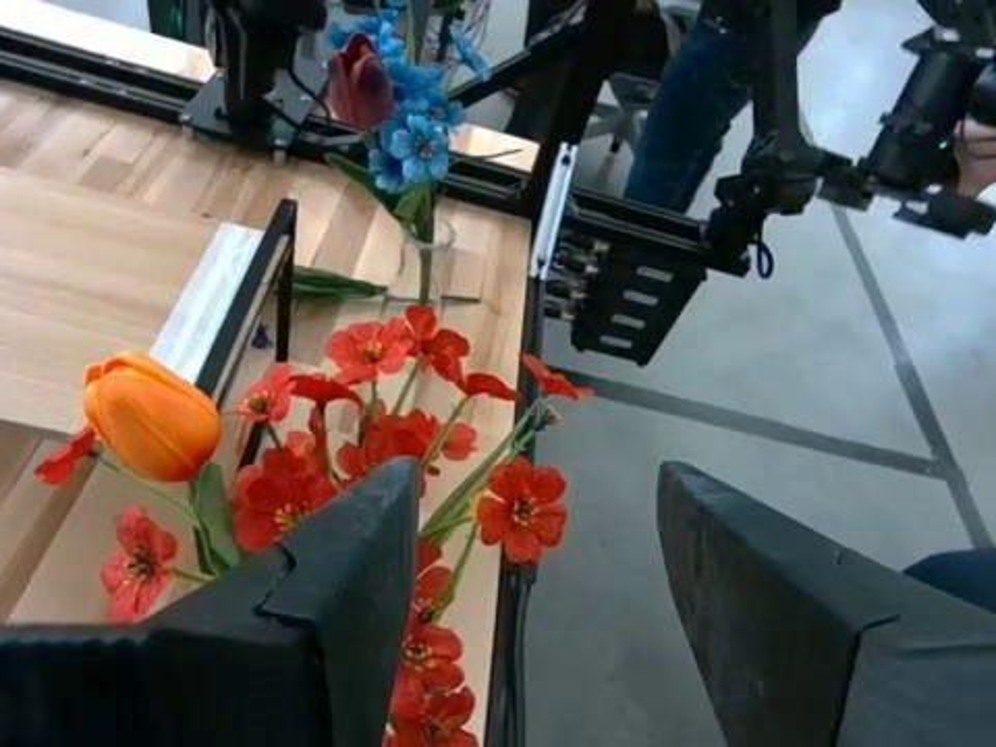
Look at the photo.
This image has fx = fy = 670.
**In the left-right direction, how far is the orange tulip from the fingers? No need to be exact. Reply in plain English.**
With respect to the gripper tips, the lateral displacement of the orange tulip is 11 cm left.

**Looking down the gripper's axis, how far ahead of the tips is the orange tulip? No need to be exact. Reply in plain English.**
In the pointing direction, the distance still to close between the jaws and the orange tulip is 9 cm.

